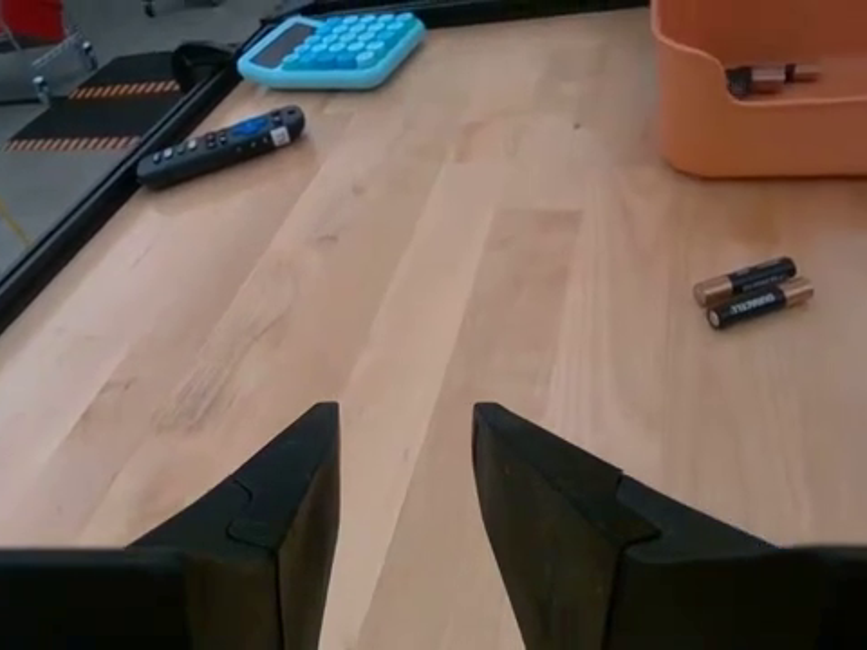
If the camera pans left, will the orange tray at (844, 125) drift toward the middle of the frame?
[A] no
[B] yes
A
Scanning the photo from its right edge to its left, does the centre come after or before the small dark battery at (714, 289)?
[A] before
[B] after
B
